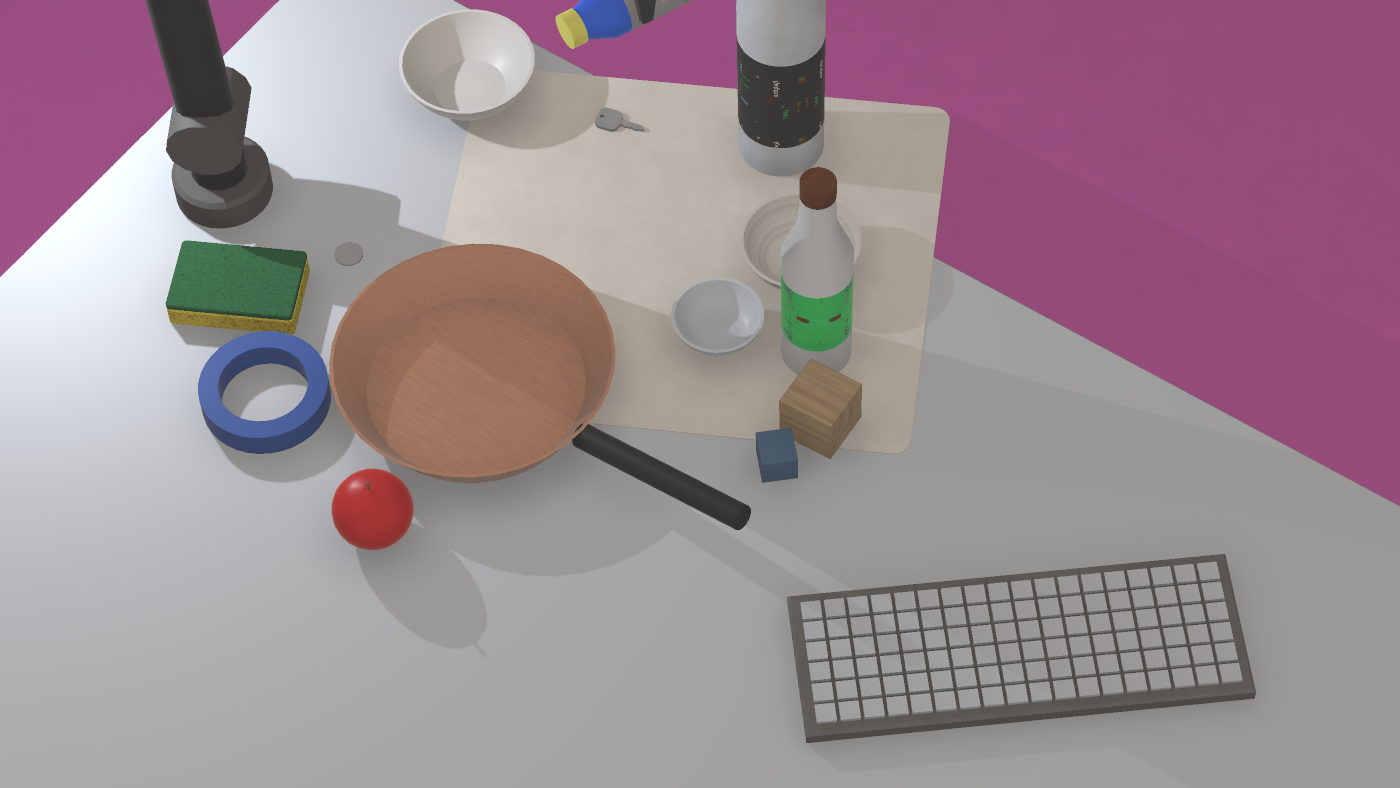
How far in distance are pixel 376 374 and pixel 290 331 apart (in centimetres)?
8.8

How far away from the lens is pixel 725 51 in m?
4.08

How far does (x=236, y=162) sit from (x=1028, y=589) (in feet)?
2.54

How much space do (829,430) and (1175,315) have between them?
1107 millimetres

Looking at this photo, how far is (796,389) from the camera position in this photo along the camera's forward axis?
284.1 centimetres

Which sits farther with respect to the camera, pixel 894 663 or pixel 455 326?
pixel 455 326

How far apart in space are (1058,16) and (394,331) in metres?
1.40

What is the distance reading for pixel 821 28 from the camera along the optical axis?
2.90m

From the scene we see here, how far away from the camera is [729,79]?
13.287 ft

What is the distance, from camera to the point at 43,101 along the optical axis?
4053mm

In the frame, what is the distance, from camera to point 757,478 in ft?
9.36

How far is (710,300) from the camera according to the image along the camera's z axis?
2.94m

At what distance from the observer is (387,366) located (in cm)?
292.0

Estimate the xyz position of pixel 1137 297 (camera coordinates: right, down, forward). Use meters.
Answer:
(0.492, -0.108, 3.856)

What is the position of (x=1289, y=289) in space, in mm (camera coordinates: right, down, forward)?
(663, -117, 3858)

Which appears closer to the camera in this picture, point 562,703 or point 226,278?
point 562,703

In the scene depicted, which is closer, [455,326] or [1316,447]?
[455,326]
